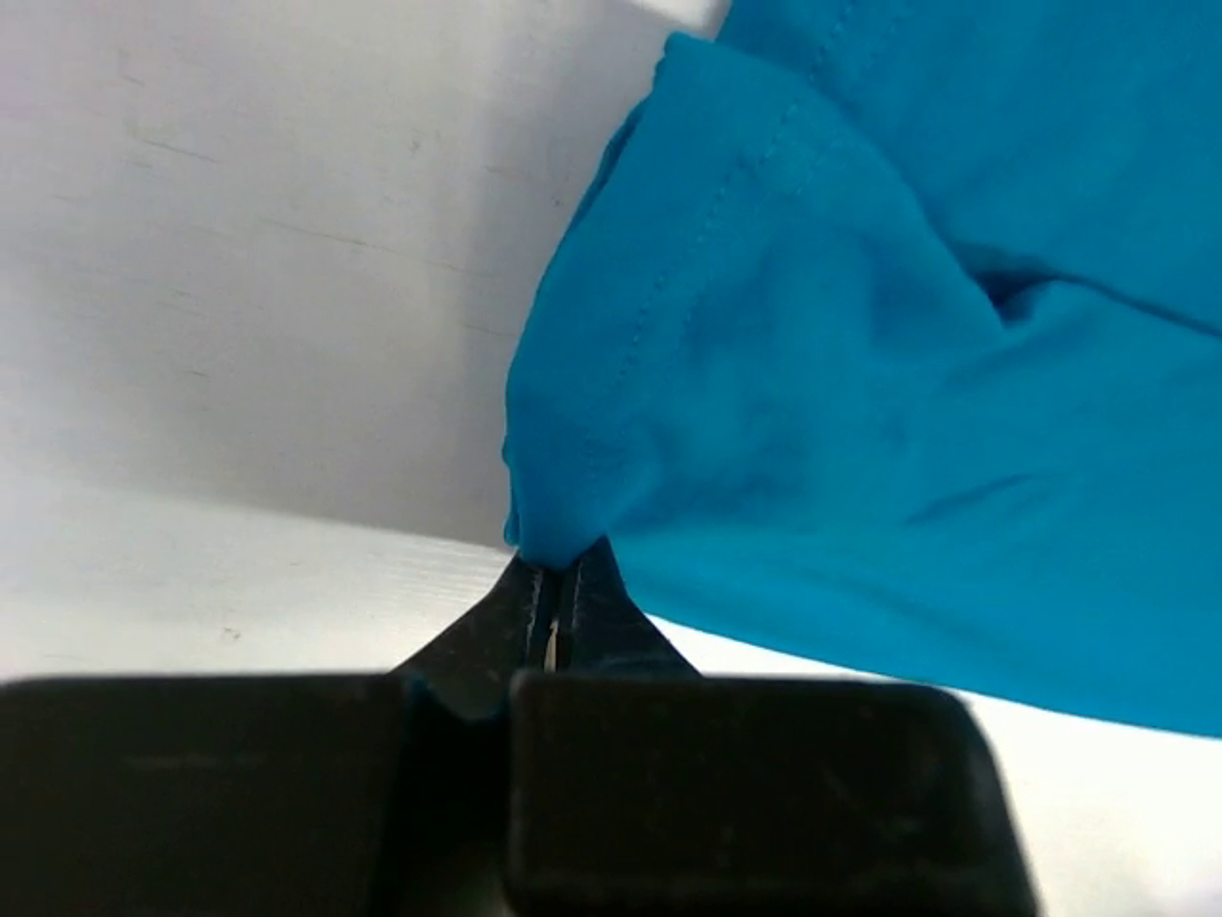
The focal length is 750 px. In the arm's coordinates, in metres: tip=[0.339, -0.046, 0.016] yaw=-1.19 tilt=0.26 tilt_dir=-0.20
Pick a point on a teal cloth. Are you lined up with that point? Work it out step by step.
Teal cloth: pixel (867, 367)
Spot straight below the gripper: (568, 543)
Error right in the image ≈ 0.051 m
Error up in the image ≈ 0.040 m
Image right, in the arm's axes = (cos(yaw), sin(yaw)) = (cos(-1.19), sin(-1.19)) = (0.372, -0.928)
Image up, in the arm's axes = (-sin(yaw), cos(yaw)) = (0.928, 0.372)
Move = error right × image right + error up × image up = 0.051 × (0.372, -0.928) + 0.040 × (0.928, 0.372) = (0.056, -0.032) m
Target = tip + move = (0.339, -0.046) + (0.056, -0.032) = (0.395, -0.078) m
Length of the move = √(0.056² + (-0.032)²) = 0.064 m
Lined up (within 0.02 m)? 0.064 ≥ 0.02, so no
